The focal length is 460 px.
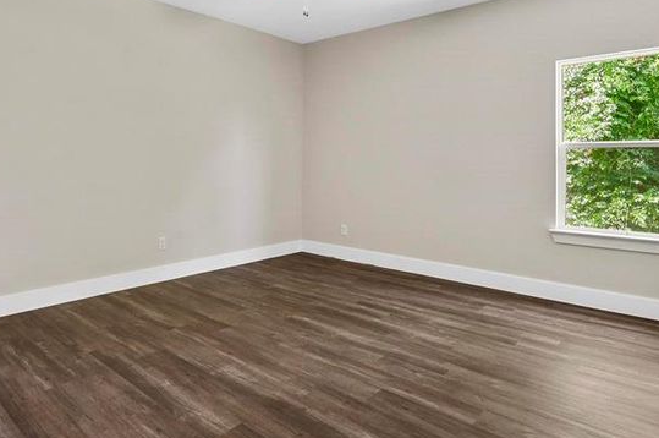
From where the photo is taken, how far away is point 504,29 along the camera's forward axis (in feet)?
13.7

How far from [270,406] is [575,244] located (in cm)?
295

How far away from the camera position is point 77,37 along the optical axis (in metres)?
3.54

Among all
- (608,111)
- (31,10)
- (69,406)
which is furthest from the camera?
(608,111)

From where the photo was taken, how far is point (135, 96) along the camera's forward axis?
402 centimetres

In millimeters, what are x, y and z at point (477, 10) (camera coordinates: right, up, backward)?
(1380, 1985, -4309)

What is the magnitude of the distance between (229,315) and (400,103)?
2879 mm

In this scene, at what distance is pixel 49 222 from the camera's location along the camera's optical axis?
356 cm

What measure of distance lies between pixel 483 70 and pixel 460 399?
121 inches

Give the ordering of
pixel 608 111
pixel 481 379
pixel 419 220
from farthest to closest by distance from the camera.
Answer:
pixel 419 220, pixel 608 111, pixel 481 379

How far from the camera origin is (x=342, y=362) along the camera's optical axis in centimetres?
277

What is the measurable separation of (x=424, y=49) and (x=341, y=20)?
0.93 m

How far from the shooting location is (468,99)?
175 inches

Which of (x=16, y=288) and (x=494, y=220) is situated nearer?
(x=16, y=288)

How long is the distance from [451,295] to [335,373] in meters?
1.88

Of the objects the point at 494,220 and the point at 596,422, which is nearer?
the point at 596,422

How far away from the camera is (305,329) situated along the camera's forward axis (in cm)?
327

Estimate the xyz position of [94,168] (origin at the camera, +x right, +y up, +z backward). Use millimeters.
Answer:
(-2066, 450, -3809)

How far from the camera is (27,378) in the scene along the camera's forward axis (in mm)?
2413

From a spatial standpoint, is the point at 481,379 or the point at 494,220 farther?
the point at 494,220

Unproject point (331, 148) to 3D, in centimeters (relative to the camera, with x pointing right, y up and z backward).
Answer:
(1, 89, -561)

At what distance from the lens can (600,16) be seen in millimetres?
3710

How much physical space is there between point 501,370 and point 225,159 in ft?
11.0
